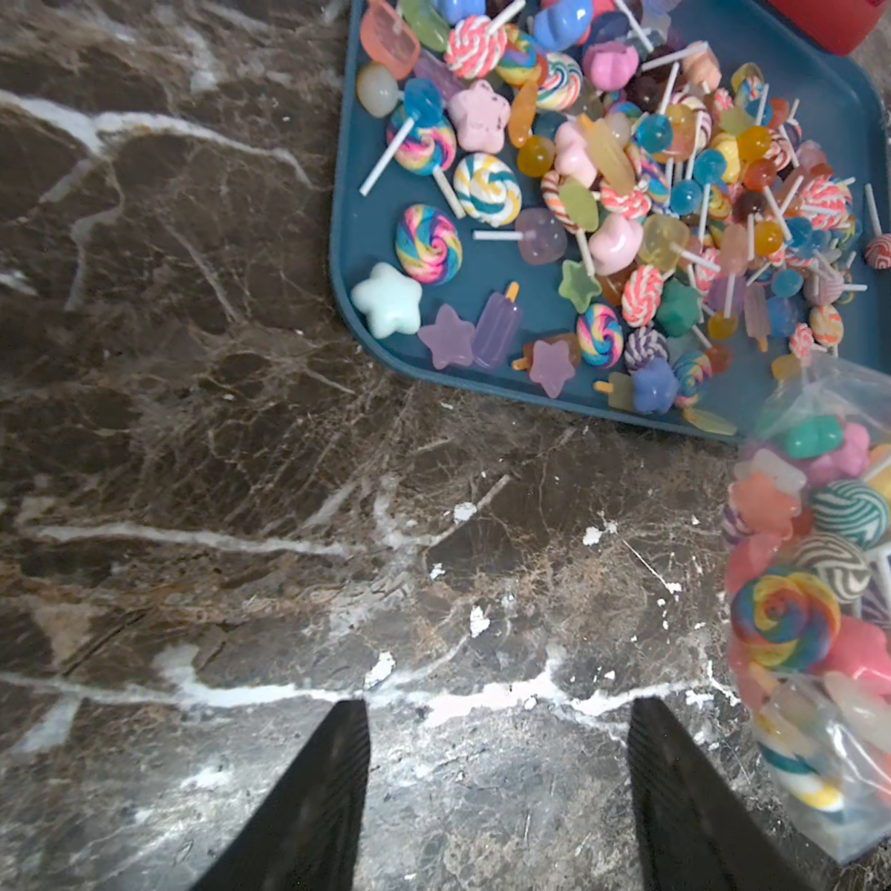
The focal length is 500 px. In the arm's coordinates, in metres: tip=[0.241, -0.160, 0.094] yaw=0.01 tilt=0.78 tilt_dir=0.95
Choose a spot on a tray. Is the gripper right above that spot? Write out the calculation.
Tray: at (817, 86)
Where the gripper would land: (368, 636)
Error right in the picture ≈ 0.292 m
Error up in the picture ≈ 0.308 m
Picture right, in the arm's axes = (cos(yaw), sin(yaw)) = (cos(0.01), sin(0.01)) = (1.000, 0.010)
Picture up, in the arm's axes = (-sin(yaw), cos(yaw)) = (-0.010, 1.000)
Move = error right * picture right + error up * picture up = 0.292 * (1.000, 0.010) + 0.308 * (-0.010, 1.000) = (0.289, 0.311) m
Target = tip + move = (0.241, -0.160) + (0.289, 0.311) = (0.530, 0.151) m
Length of the move = sqrt(0.289^2 + 0.311^2) = 0.425 m
Lined up (within 0.02 m)? 0.425 >= 0.02, so no
